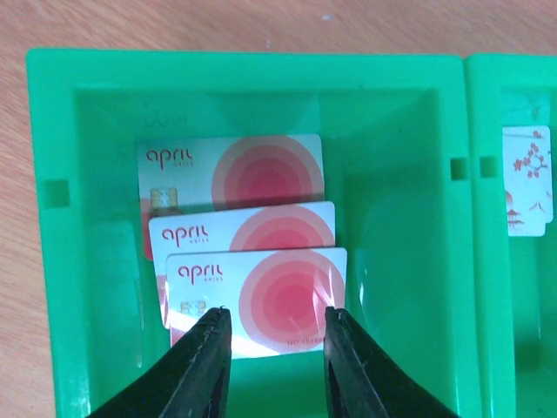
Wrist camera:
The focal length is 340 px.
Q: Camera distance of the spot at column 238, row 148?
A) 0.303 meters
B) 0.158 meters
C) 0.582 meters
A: B
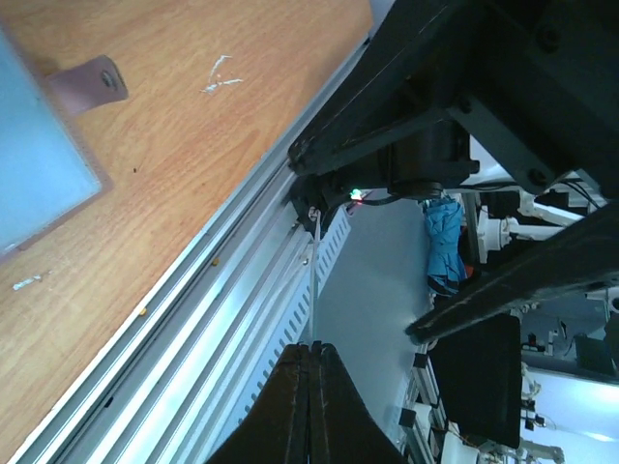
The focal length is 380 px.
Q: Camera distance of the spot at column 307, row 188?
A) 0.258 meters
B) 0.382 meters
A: B
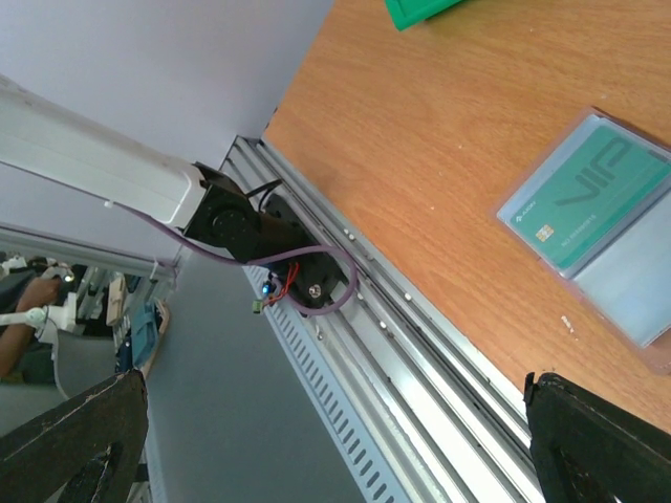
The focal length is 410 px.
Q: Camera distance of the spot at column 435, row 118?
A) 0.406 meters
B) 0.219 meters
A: A
